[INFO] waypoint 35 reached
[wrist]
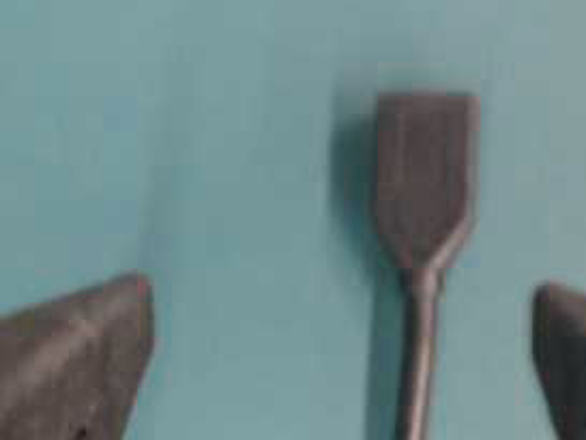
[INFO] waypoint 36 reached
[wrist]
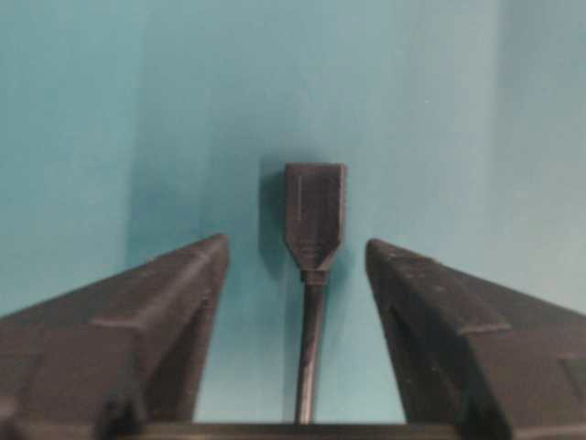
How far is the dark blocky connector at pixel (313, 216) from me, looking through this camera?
Roughly 172 mm
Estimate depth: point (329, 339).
Roughly 185 mm
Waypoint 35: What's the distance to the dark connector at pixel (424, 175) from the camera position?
Roughly 236 mm
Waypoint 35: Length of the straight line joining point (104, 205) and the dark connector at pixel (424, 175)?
Roughly 57 mm
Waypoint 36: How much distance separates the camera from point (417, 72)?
Roughly 183 mm
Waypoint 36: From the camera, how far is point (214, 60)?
Roughly 180 mm
